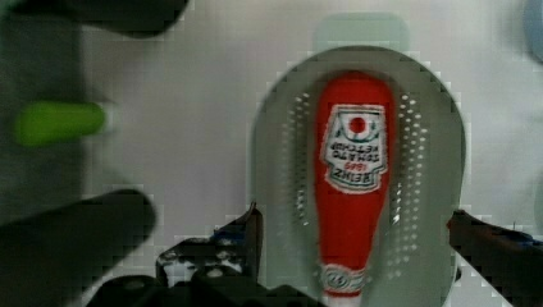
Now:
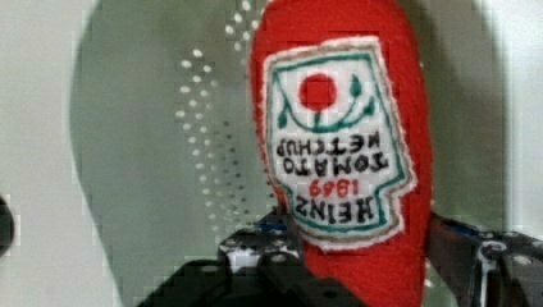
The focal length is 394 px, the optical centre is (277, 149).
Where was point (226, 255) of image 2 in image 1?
on the gripper
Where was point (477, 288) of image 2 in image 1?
on the gripper
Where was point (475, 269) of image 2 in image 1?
on the gripper
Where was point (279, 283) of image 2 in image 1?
on the gripper
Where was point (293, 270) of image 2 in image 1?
on the gripper
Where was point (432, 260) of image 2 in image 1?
on the gripper
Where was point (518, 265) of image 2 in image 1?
on the gripper
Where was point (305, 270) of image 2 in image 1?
on the gripper
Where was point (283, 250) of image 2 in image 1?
on the gripper
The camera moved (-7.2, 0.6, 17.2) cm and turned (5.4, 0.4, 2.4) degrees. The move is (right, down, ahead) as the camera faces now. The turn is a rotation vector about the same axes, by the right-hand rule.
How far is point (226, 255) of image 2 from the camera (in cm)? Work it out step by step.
In image 1: it moves with the camera, so can't triangulate
Depth by eye: about 11.6 cm
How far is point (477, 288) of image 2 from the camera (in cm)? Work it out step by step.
In image 1: it moves with the camera, so can't triangulate
Depth by eye: about 12.0 cm
